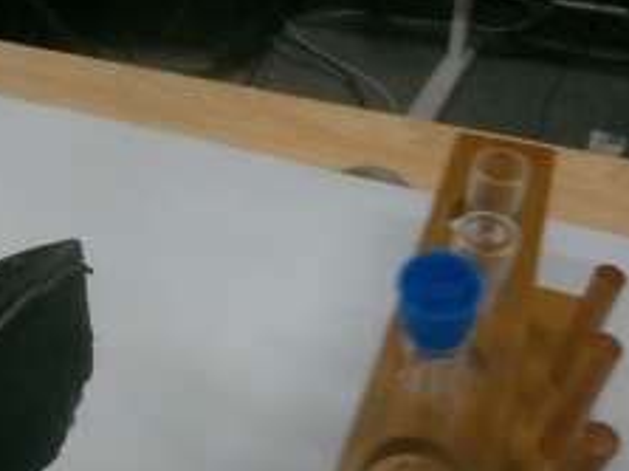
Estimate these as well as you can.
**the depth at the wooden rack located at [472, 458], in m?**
0.135 metres

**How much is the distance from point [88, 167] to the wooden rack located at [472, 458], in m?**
0.295 metres

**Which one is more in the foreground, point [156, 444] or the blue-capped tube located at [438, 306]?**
the blue-capped tube located at [438, 306]

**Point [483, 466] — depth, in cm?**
13.4 centimetres

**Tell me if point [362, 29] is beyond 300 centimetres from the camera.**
no

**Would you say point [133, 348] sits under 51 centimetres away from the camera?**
yes

